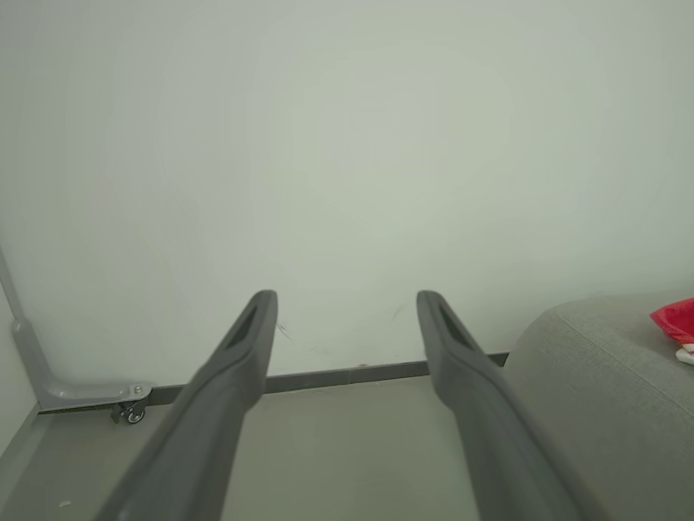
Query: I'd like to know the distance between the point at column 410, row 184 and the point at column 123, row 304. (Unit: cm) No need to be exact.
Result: 62
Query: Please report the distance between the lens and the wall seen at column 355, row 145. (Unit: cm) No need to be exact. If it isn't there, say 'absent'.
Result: 66
